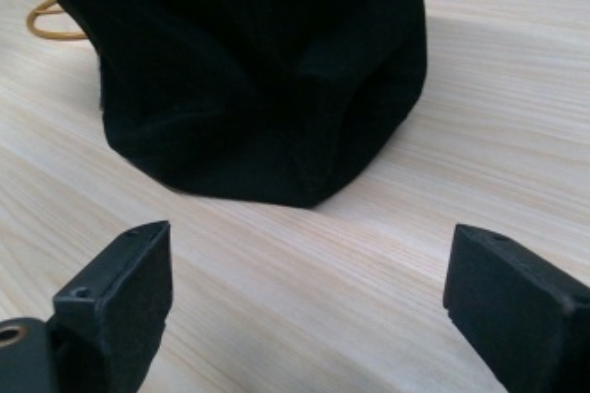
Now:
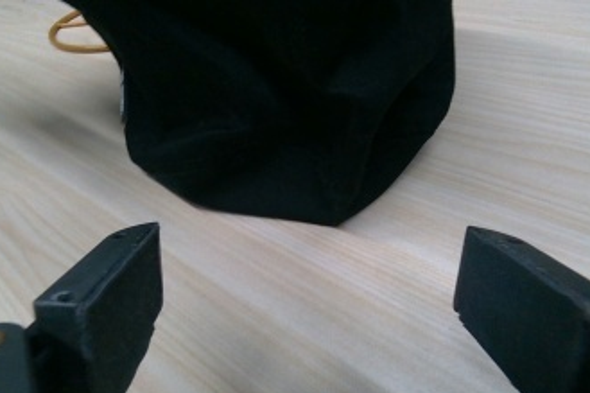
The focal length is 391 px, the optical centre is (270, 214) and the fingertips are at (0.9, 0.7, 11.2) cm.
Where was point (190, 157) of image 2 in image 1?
[167, 140]
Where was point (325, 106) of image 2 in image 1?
[295, 88]
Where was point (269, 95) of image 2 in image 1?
[242, 78]
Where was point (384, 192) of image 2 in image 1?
[358, 176]
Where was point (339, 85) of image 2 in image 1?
[307, 66]
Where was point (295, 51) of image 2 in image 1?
[264, 33]
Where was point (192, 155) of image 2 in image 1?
[169, 138]
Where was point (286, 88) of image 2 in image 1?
[257, 71]
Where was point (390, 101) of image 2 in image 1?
[358, 83]
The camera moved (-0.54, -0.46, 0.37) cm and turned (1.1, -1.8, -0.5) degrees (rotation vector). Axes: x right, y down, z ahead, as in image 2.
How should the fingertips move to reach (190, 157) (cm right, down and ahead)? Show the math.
Same point in image 1: (167, 140)
Lens distortion: small, but the parallax is too slight for a reliable depth
Depth by eye ≈ 17.5 cm
Right of the camera = (x - centre x) · depth / focal length = (190 - 270) · 17.5 / 391 = -3.6 cm
Down from the camera = (y - centre y) · depth / focal length = (157 - 214) · 17.5 / 391 = -2.6 cm
From the fingertips = (right, down, depth) - fingertips = (-3.6, -2.6, 17.5) - (0.9, 0.7, 11.2) = (-4.5, -3.3, 6.3) cm
Is that point where the fingertips would close? no
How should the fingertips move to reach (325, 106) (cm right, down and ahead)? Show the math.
Same point in image 1: (295, 88)
Lens distortion: small
Corrected for the turn = (295, 88) rotated by (-1.1, 1.8, 0.5) degrees = (308, 96)
Disparity in x = 308 - 325 = -17 px
Pixels from centre = 308 - 270 = 38 px
Depth = (focal length · move right - pixels from centre · move ahead) / disparity = (391 · (-0.54) - 38 · 0.37) / (-17) = (-211.14 - 14.06) / (-17) = -225.2 / (-17) = 13.2 cm
Right of the camera = (x - centre x) · depth / focal length = (325 - 270) · 13.2 / 391 = 1.9 cm
Down from the camera = (y - centre y) · depth / focal length = (106 - 214) · 13.2 / 391 = -3.6 cm
From the fingertips = (right, down, depth) - fingertips = (1.9, -3.6, 13.2) - (0.9, 0.7, 11.2) = (1.0, -4.3, 2.0) cm
Is that point where the fingertips would close? no
